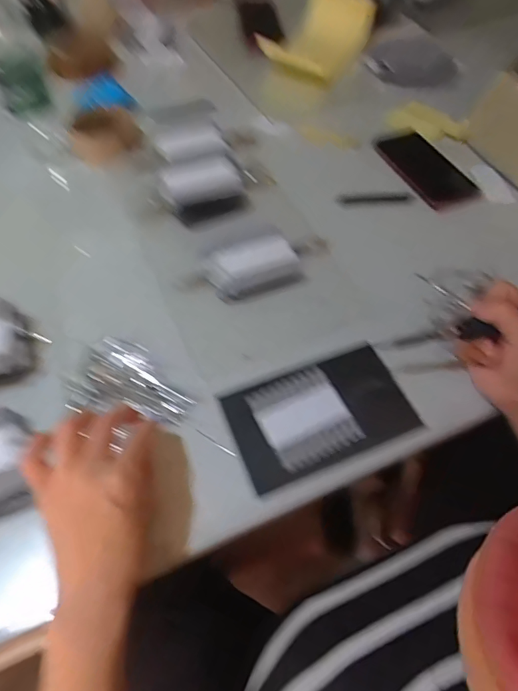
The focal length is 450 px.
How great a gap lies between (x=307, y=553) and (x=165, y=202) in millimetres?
570

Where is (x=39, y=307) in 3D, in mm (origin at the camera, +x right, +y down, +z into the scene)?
(-231, -40, 466)

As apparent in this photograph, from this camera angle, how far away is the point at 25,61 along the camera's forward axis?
0.526 m

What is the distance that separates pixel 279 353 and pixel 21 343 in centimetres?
25.4

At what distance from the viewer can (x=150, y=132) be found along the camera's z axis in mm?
698

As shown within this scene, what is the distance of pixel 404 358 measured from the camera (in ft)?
1.471

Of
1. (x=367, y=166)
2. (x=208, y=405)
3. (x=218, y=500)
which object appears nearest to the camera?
(x=218, y=500)

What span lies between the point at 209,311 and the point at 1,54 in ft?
1.295

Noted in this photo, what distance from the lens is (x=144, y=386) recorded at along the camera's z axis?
0.429m

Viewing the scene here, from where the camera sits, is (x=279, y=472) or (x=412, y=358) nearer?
(x=279, y=472)

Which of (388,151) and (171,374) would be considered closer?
(171,374)

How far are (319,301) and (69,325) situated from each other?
0.269m

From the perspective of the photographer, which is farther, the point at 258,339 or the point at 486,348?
the point at 258,339

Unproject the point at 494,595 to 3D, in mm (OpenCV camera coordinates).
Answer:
(47, 50, 91)

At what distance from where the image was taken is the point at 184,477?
1.288 feet

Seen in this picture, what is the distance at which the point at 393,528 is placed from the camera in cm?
78.7

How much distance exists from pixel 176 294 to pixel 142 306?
0.039 metres

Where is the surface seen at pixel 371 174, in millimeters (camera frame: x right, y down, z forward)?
(156, -239, 622)

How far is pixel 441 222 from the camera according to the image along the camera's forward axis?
0.568 metres

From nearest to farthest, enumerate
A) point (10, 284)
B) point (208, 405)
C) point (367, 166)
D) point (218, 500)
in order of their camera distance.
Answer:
point (218, 500), point (208, 405), point (10, 284), point (367, 166)

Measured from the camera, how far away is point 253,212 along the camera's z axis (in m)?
0.551

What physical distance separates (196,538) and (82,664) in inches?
4.49

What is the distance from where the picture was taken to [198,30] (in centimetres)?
84.5
